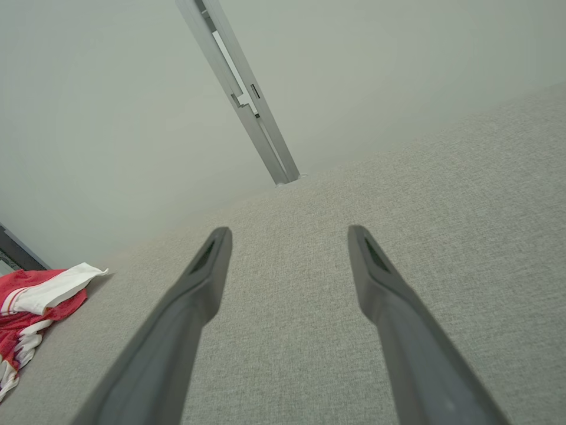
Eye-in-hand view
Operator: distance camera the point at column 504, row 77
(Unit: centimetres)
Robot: Maybe 63.4 cm.
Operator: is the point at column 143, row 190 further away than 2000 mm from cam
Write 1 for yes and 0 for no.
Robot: 0
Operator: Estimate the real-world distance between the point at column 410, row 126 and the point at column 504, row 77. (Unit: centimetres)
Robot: The distance is about 21.5 cm.
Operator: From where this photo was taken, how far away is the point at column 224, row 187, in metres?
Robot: Roughly 0.851 m from the viewpoint.
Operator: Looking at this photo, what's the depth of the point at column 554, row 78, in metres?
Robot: It's about 0.622 m away.
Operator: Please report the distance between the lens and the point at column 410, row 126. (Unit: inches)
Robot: About 28.0 in.
